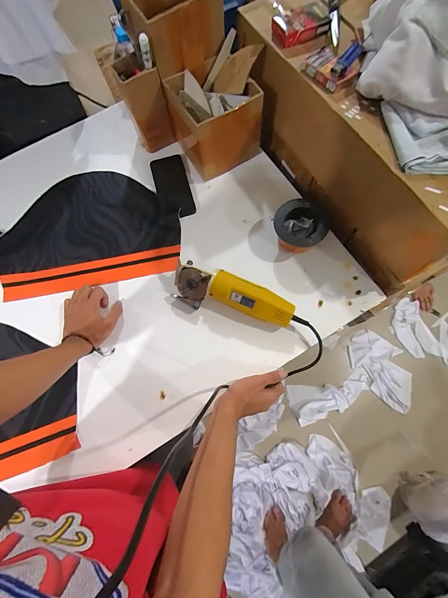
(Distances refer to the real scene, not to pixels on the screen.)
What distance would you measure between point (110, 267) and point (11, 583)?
1.689 feet

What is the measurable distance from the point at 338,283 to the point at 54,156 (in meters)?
0.755

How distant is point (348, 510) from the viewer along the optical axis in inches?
44.09

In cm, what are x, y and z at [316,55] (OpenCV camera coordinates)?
(16.2, -42.8, 49.7)

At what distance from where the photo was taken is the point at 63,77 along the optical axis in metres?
0.629

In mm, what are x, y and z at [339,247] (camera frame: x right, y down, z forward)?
(247, -110, 603)

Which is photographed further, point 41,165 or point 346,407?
point 346,407

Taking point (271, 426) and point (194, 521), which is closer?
point (194, 521)

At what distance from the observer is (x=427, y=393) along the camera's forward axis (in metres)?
1.290

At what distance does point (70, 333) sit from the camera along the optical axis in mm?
538

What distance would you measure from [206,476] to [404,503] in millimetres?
1175

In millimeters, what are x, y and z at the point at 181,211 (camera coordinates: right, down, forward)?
(-97, -202, 652)

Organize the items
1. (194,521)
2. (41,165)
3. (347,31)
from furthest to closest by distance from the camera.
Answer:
(41,165) > (347,31) > (194,521)

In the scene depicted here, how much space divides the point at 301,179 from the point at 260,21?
31.9 cm

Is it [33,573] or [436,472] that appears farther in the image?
[436,472]

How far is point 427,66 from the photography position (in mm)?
432

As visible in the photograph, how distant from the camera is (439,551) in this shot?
3.228 feet

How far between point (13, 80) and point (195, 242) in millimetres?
516

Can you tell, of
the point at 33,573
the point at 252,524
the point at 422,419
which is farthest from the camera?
the point at 422,419

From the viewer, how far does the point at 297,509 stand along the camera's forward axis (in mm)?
1120

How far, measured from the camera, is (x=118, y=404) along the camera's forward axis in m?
0.544

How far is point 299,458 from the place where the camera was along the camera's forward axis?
3.889ft

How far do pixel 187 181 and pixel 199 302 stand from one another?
1.007 ft
